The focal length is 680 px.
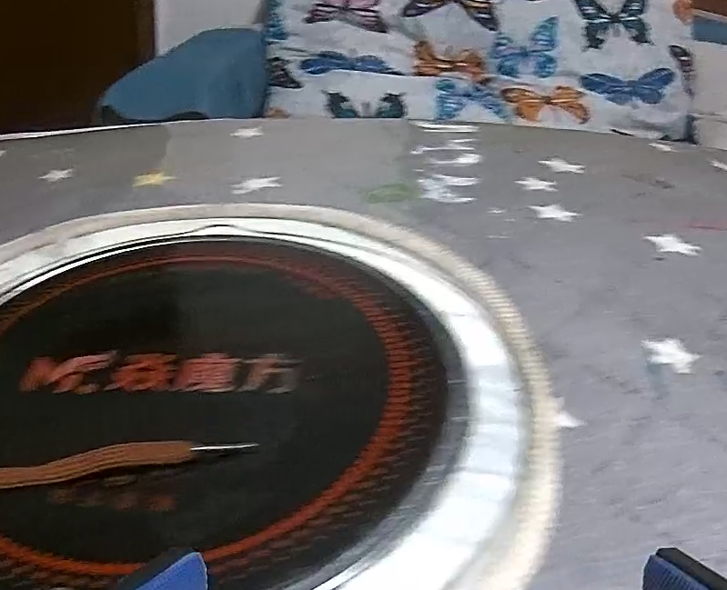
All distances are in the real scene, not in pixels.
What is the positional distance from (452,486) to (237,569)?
0.071 meters

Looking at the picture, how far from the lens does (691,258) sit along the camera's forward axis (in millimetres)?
339

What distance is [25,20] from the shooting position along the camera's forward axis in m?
2.175

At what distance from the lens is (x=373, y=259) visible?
0.331 meters

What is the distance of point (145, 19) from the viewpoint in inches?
75.93

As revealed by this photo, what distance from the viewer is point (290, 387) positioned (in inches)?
9.60

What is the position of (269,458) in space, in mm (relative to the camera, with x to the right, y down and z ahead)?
(-31, 52, 212)

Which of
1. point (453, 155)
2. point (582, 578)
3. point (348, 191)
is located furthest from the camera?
point (453, 155)

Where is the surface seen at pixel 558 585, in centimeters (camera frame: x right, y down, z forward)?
(5.2, 7.7, 16.3)

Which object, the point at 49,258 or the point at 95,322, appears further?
the point at 49,258

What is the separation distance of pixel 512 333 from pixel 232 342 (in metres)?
0.115

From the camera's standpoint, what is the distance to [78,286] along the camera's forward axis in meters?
0.311

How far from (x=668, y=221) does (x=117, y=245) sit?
31.9cm

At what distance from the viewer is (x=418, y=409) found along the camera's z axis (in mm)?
234

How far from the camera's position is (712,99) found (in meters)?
1.692

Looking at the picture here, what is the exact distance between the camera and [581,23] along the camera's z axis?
5.419ft

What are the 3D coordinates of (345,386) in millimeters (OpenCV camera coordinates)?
(-7, 33, 245)

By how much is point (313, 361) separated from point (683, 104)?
1.769m

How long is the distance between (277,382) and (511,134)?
1.124 feet

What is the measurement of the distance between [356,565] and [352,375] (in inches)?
3.49

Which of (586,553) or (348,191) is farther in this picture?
(348,191)

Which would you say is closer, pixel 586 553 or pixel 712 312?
pixel 586 553

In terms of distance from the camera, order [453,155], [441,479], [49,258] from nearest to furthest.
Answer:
[441,479], [49,258], [453,155]
